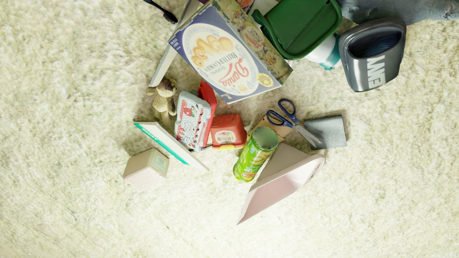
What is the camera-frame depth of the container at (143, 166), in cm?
102.4
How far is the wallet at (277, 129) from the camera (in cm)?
88.8
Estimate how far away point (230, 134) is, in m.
0.826
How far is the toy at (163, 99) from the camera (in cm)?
83.0
